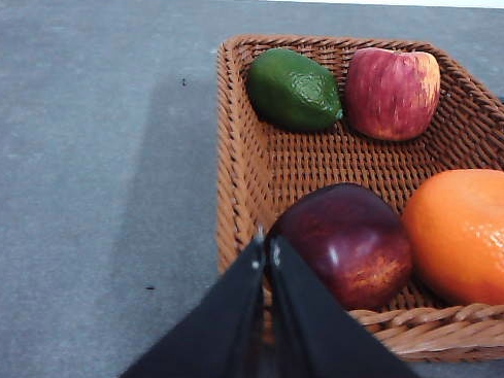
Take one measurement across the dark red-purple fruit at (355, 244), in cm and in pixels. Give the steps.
True size ≈ 5.9 cm
Edge pixels: (306, 194), (399, 289)
Size in the image = √((399 - 306)² + (289 - 194)²) = 133 px
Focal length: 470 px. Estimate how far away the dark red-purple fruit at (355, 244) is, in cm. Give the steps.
Distance from the camera = focal length · true size / size in the image = 470 · 5.9 / 133 = 20.8 cm
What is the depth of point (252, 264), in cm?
10.8
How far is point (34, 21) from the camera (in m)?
0.575
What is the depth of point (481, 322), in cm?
17.3
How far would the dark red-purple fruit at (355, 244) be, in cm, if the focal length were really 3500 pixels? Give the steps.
Distance from the camera = focal length · true size / size in the image = 3500 · 5.9 / 133 = 155.3 cm
